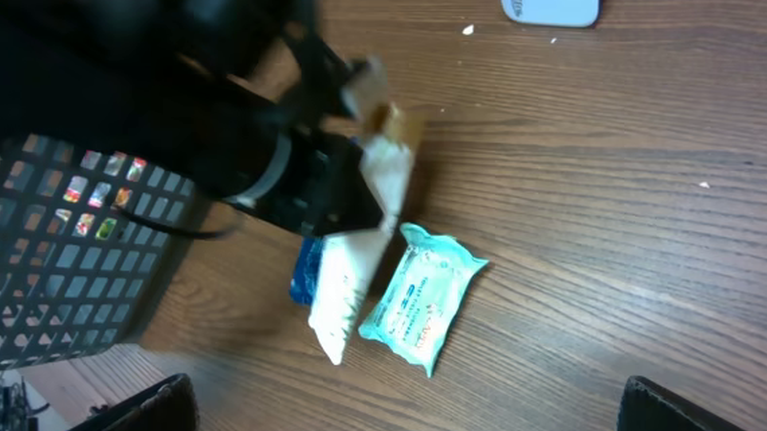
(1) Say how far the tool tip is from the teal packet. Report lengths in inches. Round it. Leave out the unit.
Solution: 12
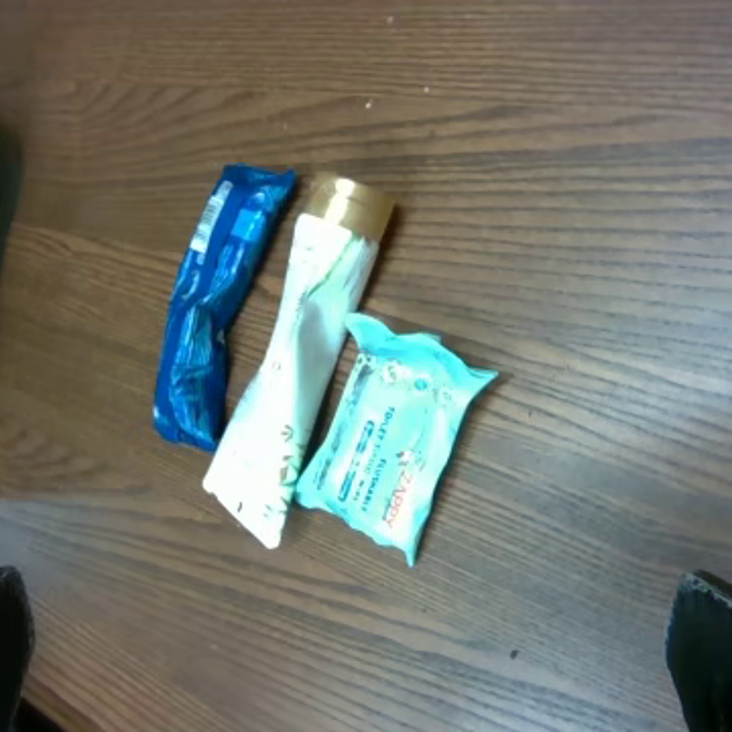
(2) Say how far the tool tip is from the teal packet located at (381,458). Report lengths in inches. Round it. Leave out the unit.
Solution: 10
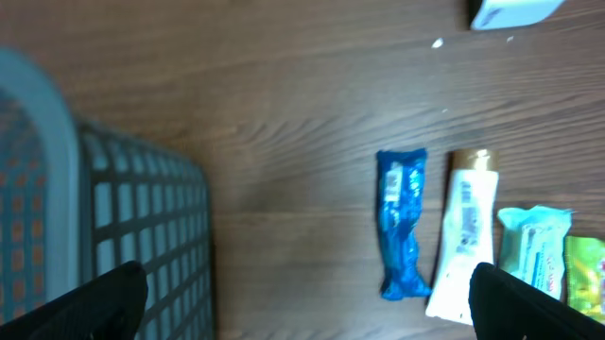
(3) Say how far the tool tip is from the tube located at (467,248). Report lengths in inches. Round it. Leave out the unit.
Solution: 13
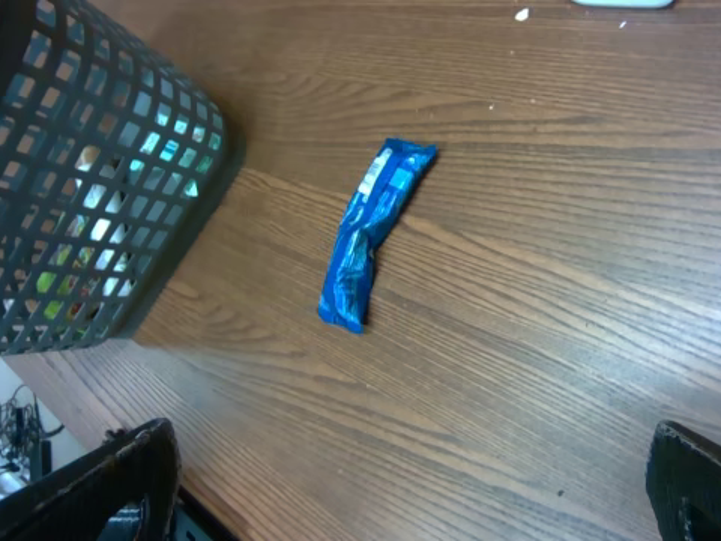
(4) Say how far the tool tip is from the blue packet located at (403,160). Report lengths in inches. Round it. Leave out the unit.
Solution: 15
